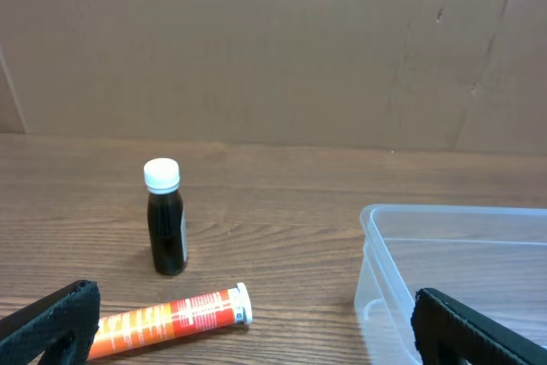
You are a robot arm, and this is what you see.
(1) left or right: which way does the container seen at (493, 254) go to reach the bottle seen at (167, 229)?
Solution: left
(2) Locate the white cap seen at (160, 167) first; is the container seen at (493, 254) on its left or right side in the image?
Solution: right
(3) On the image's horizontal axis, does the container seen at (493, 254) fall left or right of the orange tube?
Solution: right
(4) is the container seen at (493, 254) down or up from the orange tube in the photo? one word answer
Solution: up
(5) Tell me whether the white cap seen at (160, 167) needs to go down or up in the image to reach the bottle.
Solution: down
